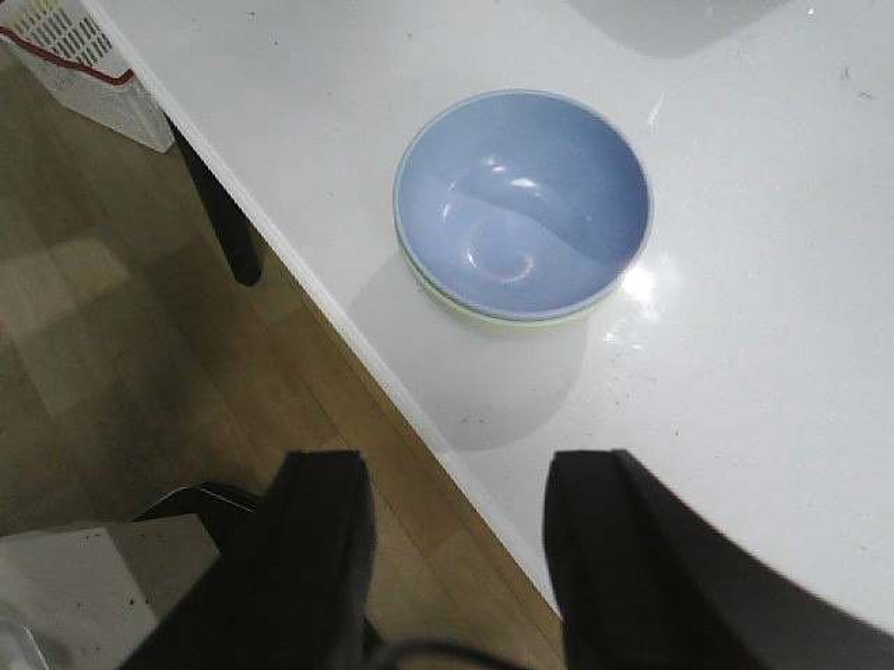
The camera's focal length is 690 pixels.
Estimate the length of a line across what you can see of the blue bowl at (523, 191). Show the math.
Physical size: about 13.3 cm
Edge pixels: (394, 206), (648, 206)
Size in pixels = 648 - 394 = 254 px
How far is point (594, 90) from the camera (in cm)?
48.7
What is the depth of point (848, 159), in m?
0.463
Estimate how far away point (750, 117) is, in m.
0.478
